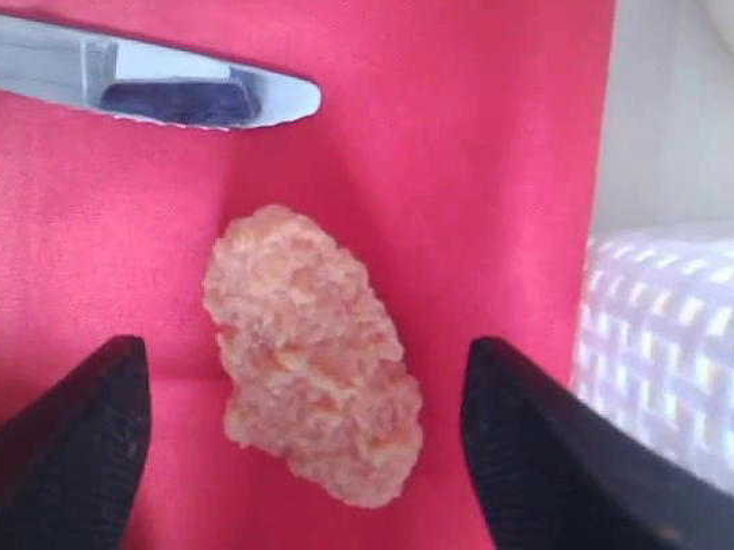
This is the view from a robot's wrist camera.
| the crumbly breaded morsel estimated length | 6.7 cm. |
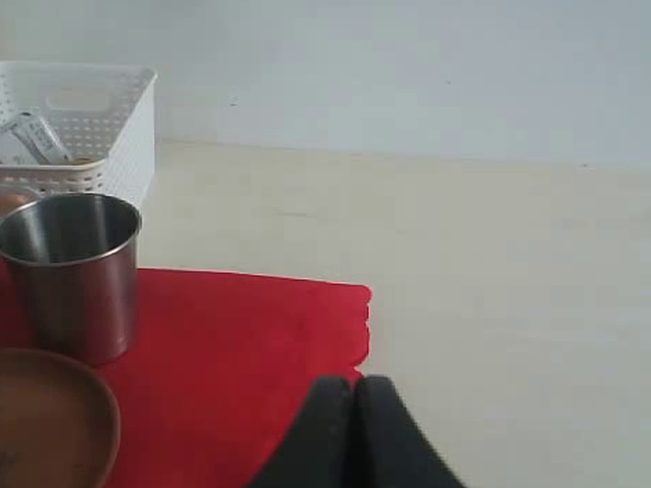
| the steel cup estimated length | 9.3 cm. |
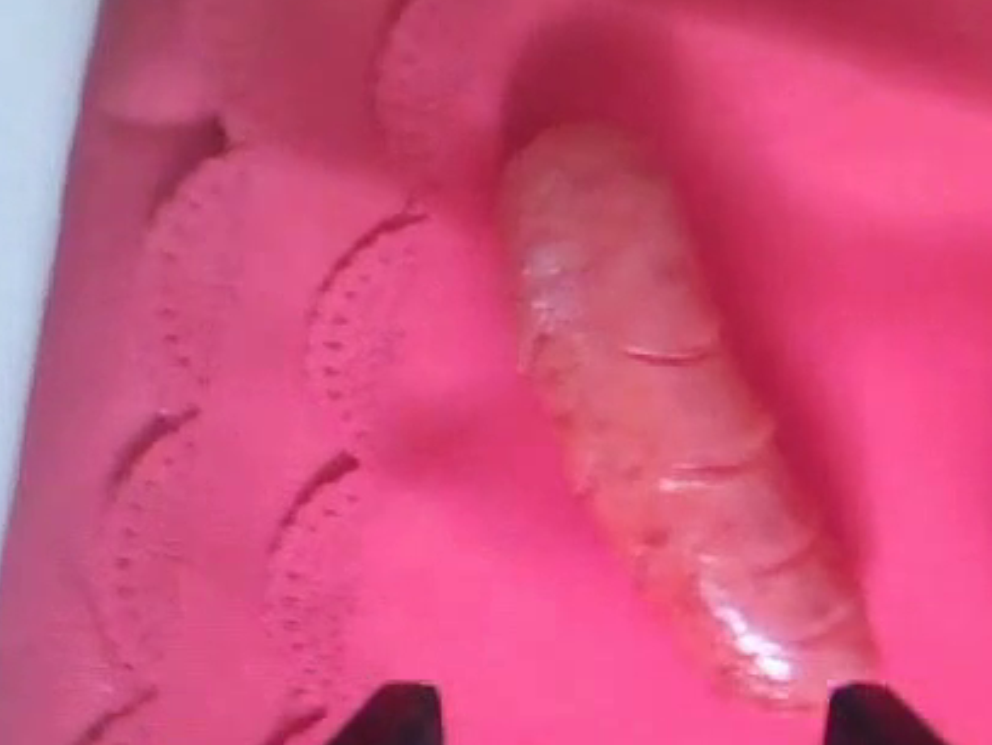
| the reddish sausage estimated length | 8.7 cm. |
